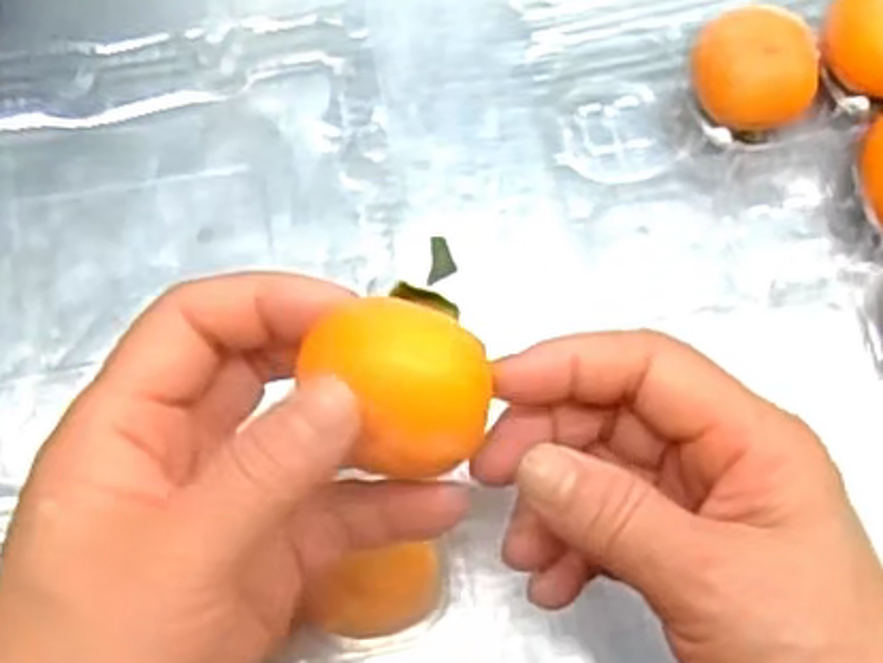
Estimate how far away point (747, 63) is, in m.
0.470
